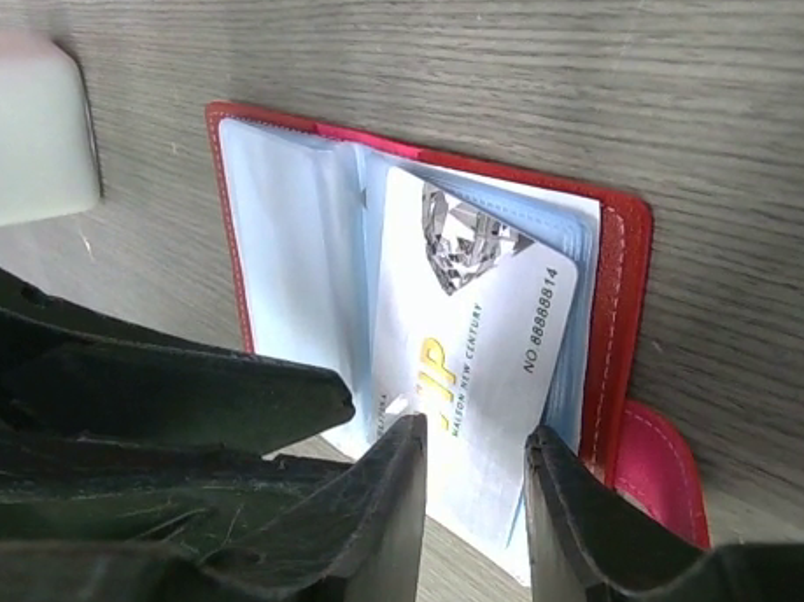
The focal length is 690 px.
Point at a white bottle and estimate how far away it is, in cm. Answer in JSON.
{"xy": [6, 125], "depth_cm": 28.7}
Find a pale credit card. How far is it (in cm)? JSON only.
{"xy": [473, 294], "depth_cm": 14.9}
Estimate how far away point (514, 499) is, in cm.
16.3
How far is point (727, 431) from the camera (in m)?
0.124
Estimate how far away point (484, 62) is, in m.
0.137
